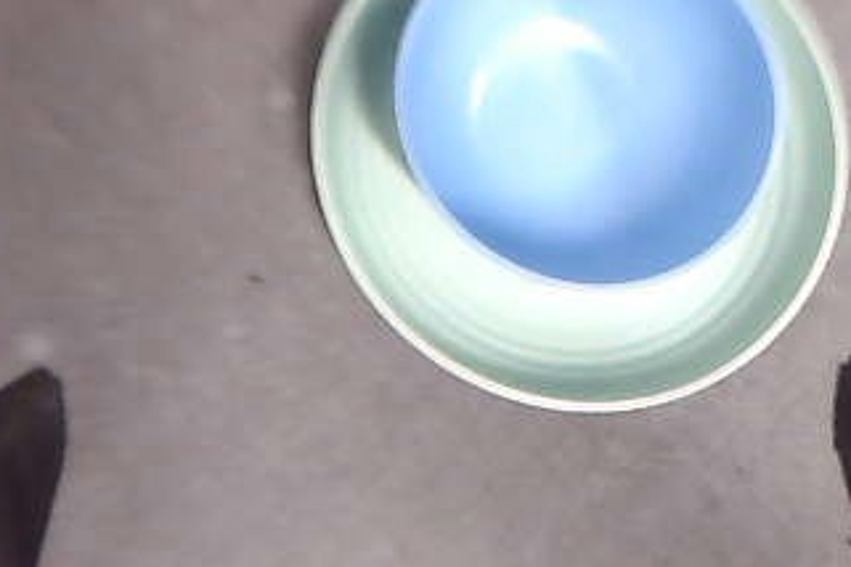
To get the bowl seen at (584, 96) onto the plate seen at (786, 266), is the required image direction down or up? down
Is the bowl seen at (584, 96) found to the left or right of the plate seen at (786, 266) in this wrist-cam image? left
Would the fingertips stop short of being level with the plate seen at (786, 266) if the gripper moved 0.71 m the way it points? no
